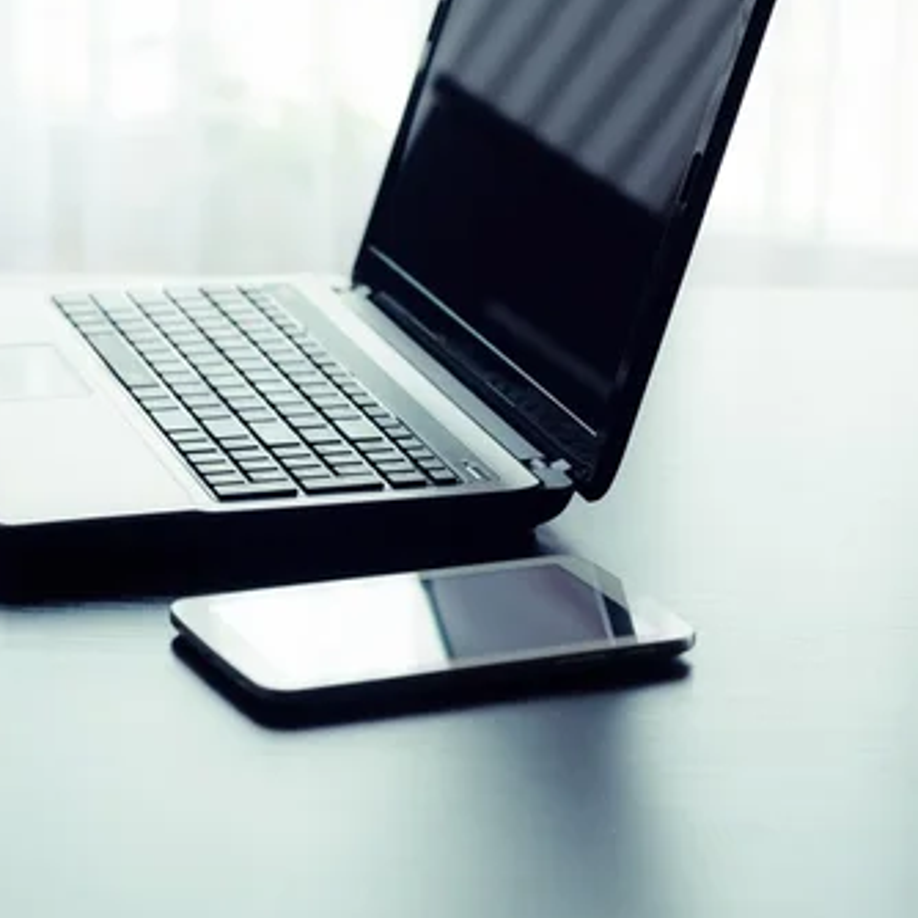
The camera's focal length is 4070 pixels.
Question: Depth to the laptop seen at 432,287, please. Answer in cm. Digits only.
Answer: 192

